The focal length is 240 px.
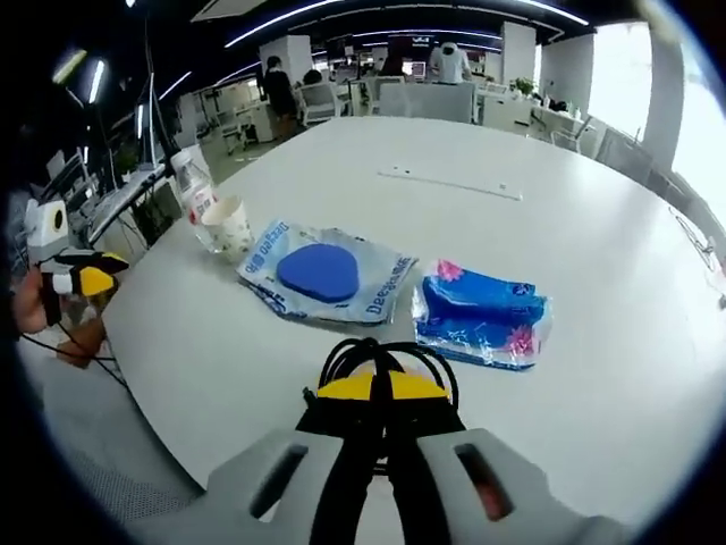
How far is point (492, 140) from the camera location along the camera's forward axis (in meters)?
0.64

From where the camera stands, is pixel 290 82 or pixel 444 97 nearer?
pixel 444 97

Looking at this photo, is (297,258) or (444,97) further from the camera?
(444,97)

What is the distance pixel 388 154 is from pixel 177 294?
1.757 feet

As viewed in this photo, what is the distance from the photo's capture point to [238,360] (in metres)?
0.21

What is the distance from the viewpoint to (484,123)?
229.0 centimetres

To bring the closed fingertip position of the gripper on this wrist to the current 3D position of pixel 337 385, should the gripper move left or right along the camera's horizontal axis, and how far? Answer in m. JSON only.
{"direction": "left", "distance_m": 0.027}

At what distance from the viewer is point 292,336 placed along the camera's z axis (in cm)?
22.8

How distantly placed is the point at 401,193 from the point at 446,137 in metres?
0.40

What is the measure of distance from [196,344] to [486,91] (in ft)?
10.63

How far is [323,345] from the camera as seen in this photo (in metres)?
0.22

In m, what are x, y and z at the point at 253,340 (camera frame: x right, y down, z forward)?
(-0.130, 0.080, 0.226)

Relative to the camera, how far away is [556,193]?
1.304 feet

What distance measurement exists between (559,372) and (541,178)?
47.3 centimetres

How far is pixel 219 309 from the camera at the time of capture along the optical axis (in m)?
0.26

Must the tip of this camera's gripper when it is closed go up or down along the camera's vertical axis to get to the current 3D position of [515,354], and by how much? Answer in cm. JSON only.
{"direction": "down", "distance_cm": 2.9}

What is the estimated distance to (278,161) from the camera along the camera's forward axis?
599 mm

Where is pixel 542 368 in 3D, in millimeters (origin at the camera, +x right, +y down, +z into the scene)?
(165, 101, 175)

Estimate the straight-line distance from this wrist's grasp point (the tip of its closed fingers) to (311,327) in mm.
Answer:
131

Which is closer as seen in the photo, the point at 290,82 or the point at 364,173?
the point at 364,173

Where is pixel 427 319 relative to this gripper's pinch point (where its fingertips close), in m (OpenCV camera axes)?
(0.039, -0.005, 0.090)

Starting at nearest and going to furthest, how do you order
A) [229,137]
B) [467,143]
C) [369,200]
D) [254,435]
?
[254,435] < [369,200] < [467,143] < [229,137]

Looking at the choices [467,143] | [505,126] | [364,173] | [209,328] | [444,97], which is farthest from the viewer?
[505,126]

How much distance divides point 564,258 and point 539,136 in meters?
3.82

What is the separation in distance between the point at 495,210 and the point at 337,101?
278.2 centimetres

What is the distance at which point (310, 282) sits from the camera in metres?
0.26

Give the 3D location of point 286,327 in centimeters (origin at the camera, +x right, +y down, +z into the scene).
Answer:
(-9.3, 6.6, 23.6)
